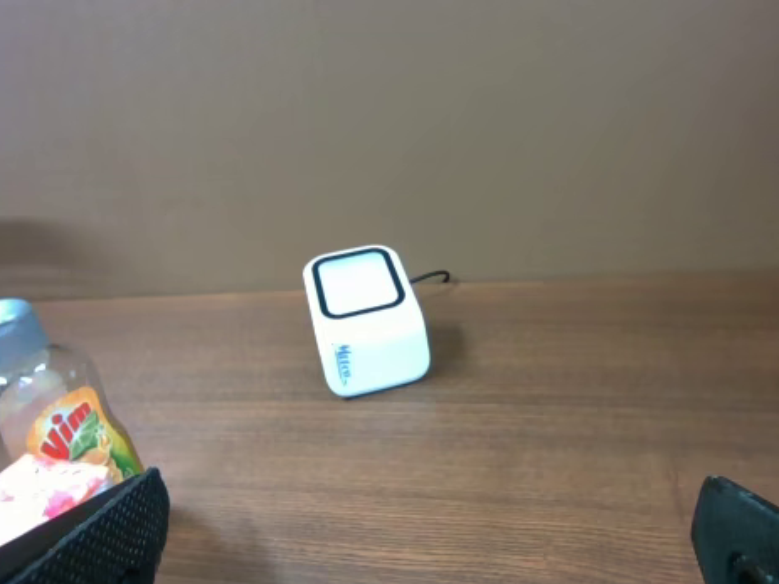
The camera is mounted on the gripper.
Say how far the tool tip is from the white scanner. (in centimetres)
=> 37.4 centimetres from the fingertips.
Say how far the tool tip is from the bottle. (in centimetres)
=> 27.9 centimetres from the fingertips.
